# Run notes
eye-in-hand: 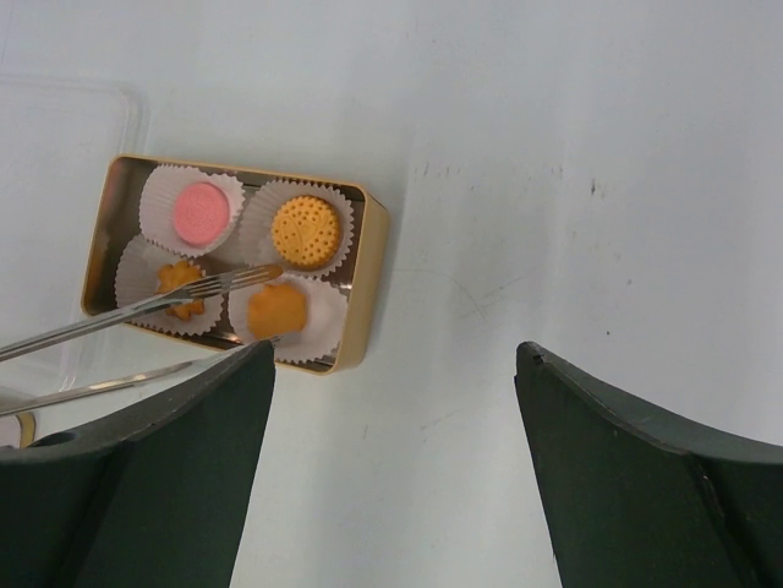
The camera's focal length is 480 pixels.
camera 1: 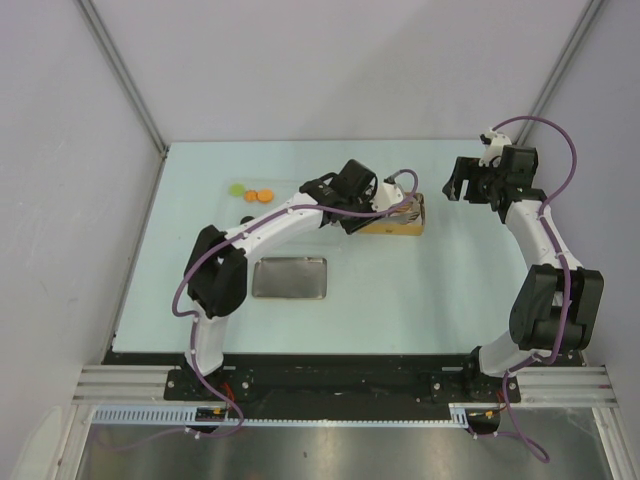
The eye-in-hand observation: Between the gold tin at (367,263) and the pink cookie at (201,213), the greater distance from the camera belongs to the pink cookie.
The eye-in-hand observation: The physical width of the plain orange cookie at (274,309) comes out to 4 centimeters.
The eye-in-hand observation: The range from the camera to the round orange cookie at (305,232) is 32 centimeters.
